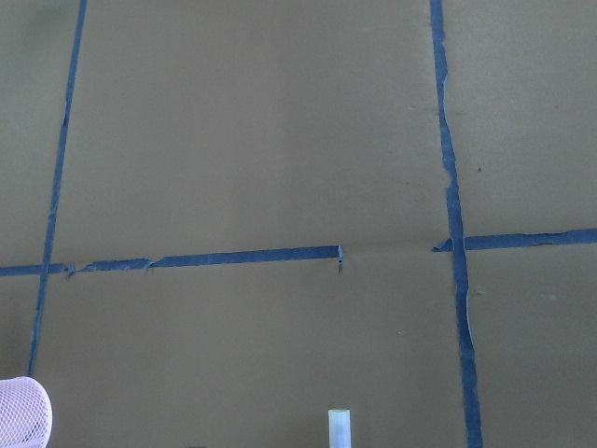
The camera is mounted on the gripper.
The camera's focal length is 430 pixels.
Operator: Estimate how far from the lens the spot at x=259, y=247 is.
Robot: About 14.8 in.
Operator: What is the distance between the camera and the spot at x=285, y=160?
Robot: About 15.3 in.
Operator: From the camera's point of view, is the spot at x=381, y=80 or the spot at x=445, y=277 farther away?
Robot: The spot at x=381, y=80.
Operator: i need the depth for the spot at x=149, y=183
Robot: About 16.9 in.
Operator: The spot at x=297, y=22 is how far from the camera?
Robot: About 16.6 in.
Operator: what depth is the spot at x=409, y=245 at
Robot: About 13.3 in.
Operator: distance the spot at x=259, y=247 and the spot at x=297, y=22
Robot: About 8.8 in.
